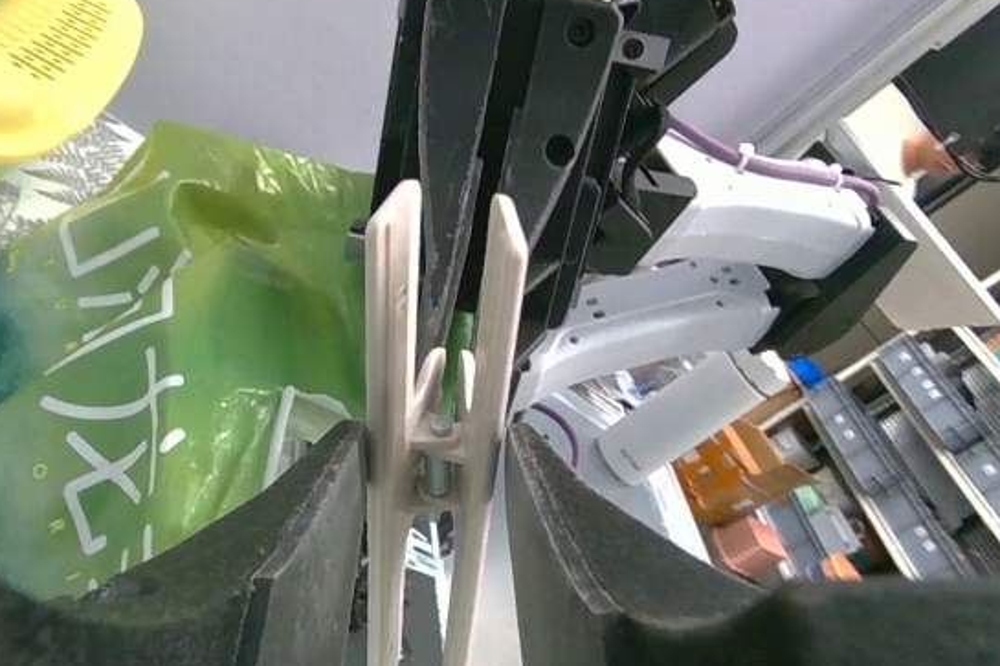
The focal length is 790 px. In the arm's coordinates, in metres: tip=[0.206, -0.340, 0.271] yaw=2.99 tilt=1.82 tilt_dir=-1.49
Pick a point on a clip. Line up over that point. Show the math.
Clip: pixel (413, 433)
Where the gripper would land: (412, 454)
Gap right in the image ≈ -0.003 m
Gap up in the image ≈ 0.001 m
Image right, in the arm's axes = (cos(yaw), sin(yaw)) = (cos(2.99), sin(2.99)) = (-0.989, 0.151)
Image up, in the arm's axes = (-sin(yaw), cos(yaw)) = (-0.151, -0.989)
Move = gap right × image right + gap up × image up = -0.003 × (-0.989, 0.151) + 0.001 × (-0.151, -0.989) = (0.003, -0.001) m
Target = tip + move = (0.206, -0.340) + (0.003, -0.001) = (0.209, -0.341) m
Distance to move = √(0.003² + (-0.001)²) = 0.003 m
Already lined up (within 0.02 m)? 0.003 < 0.02, so yes
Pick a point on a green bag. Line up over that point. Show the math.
Green bag: pixel (46, 421)
Where the gripper would land: (412, 454)
Gap right in the image ≈ -0.056 m
Gap up in the image ≈ 0.042 m
Image right, in the arm's axes = (cos(yaw), sin(yaw)) = (cos(2.99), sin(2.99)) = (-0.989, 0.151)
Image up, in the arm's axes = (-sin(yaw), cos(yaw)) = (-0.151, -0.989)
Move = gap right × image right + gap up × image up = -0.056 × (-0.989, 0.151) + 0.042 × (-0.151, -0.989) = (0.049, -0.050) m
Target = tip + move = (0.206, -0.340) + (0.049, -0.050) = (0.255, -0.390) m
Distance to move = √(0.049² + (-0.050)²) = 0.070 m
Already lined up (within 0.02 m)? 0.070 ≥ 0.02, so no
